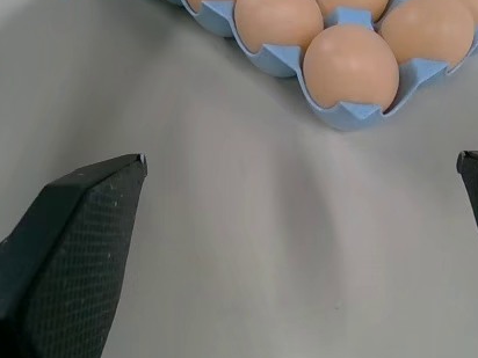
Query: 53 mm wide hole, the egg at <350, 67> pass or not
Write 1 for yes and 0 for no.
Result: 1
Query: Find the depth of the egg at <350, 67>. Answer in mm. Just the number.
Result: 198
